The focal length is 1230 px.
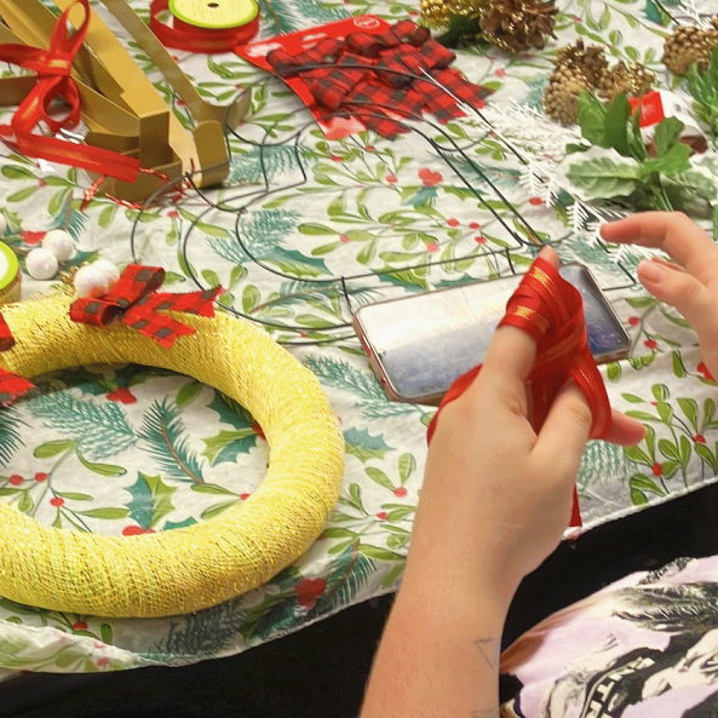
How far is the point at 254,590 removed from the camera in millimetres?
862

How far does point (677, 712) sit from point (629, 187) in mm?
780

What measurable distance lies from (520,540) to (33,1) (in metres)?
0.98

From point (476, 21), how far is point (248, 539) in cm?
88

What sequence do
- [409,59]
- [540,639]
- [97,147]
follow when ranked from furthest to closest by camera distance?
1. [409,59]
2. [97,147]
3. [540,639]

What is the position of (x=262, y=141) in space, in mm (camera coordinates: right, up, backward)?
(-104, 232, -1327)

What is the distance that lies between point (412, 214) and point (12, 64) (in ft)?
1.66

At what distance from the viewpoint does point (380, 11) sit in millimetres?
1564

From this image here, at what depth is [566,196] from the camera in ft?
4.18

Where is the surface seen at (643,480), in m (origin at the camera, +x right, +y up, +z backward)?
(0.23, -0.10, -1.02)

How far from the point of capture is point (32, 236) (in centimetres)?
115

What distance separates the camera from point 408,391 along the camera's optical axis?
1027 mm

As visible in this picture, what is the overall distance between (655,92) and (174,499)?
753mm

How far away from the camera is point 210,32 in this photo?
1449 millimetres

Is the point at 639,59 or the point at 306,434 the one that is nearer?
the point at 306,434

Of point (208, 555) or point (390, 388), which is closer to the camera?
point (208, 555)

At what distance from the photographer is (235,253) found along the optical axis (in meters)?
1.17

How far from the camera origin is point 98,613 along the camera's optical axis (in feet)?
2.65

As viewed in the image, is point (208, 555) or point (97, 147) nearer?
point (208, 555)

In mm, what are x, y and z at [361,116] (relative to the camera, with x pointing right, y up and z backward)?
(1, 264, -1376)

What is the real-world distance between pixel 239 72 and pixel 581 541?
2.22ft

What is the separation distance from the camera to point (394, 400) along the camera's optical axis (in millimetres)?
1029

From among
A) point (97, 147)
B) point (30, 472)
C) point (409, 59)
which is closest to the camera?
point (30, 472)
